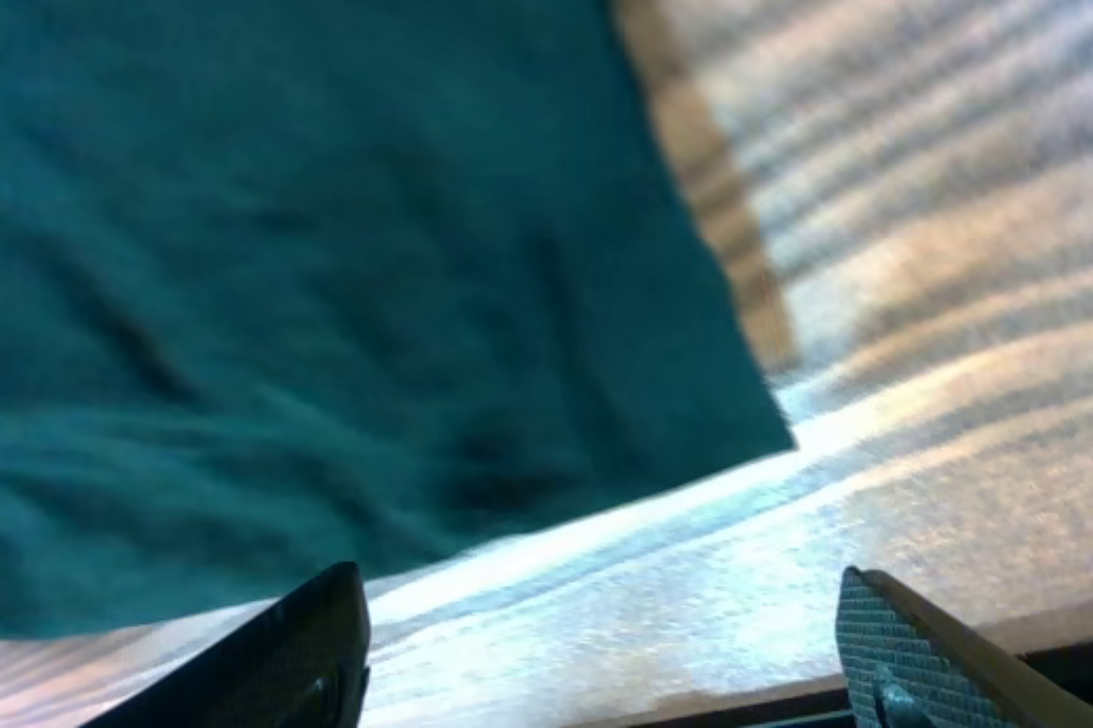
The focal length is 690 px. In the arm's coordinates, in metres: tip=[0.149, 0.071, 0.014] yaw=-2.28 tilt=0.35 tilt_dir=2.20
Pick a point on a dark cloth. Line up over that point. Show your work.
Dark cloth: pixel (344, 336)
Spot straight below the gripper: (632, 441)
Gap right in the image ≈ -0.045 m
Gap up in the image ≈ 0.020 m
Image right, in the arm's axes = (cos(yaw), sin(yaw)) = (cos(-2.28), sin(-2.28)) = (-0.651, -0.759)
Image up, in the arm's axes = (-sin(yaw), cos(yaw)) = (0.759, -0.651)
Move = gap right · image right + gap up · image up = -0.045 · (-0.651, -0.759) + 0.020 · (0.759, -0.651) = (0.044, 0.021) m
Goal = tip + move = (0.149, 0.071) + (0.044, 0.021) = (0.193, 0.092) m
Length of the move = √(0.044² + 0.021²) = 0.049 m
Lined up already (within 0.02 m)? 0.049 ≥ 0.02, so no
